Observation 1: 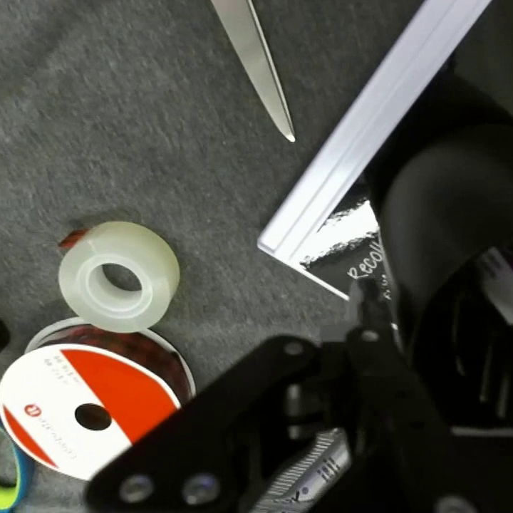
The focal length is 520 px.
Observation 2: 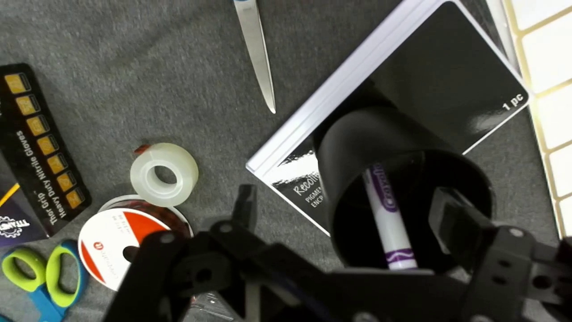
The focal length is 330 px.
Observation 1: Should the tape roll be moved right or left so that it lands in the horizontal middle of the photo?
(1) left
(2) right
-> 2
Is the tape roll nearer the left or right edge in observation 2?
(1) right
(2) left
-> 2
